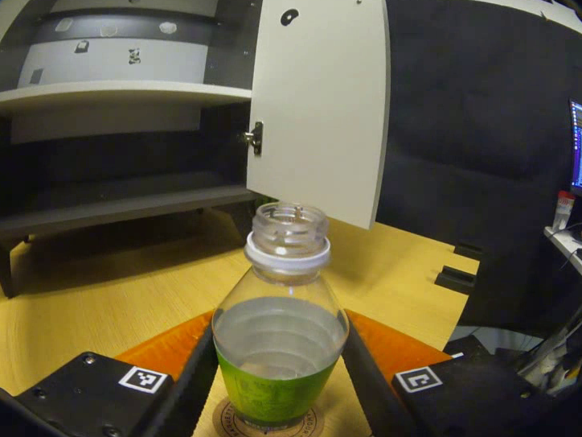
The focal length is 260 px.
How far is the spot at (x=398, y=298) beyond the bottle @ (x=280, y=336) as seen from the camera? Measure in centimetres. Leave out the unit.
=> 26.1
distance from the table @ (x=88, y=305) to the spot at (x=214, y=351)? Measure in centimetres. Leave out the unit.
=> 31.7
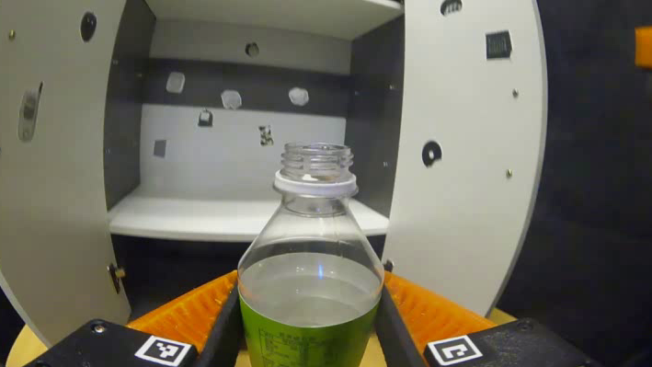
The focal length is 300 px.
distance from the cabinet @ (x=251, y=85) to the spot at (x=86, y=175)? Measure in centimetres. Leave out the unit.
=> 44.4
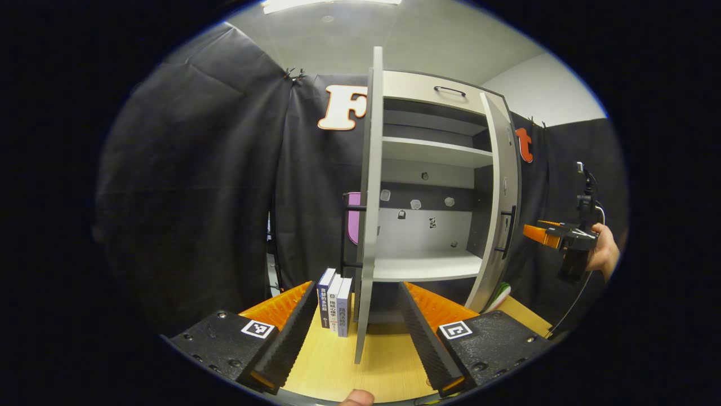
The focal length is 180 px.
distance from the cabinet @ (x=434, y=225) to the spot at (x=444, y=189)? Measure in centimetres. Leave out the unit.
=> 18.3
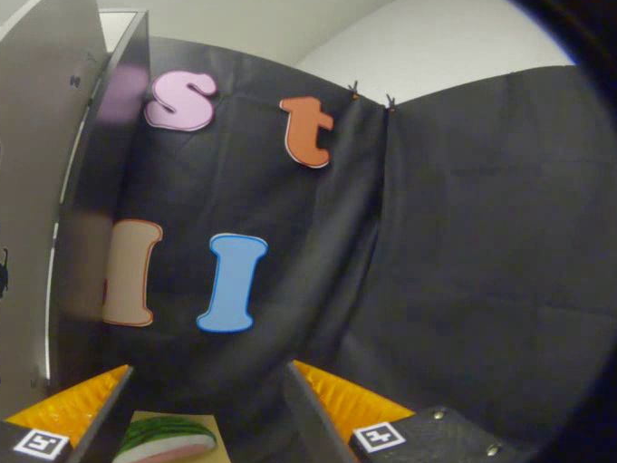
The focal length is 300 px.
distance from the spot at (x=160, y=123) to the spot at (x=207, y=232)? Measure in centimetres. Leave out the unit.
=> 34.7
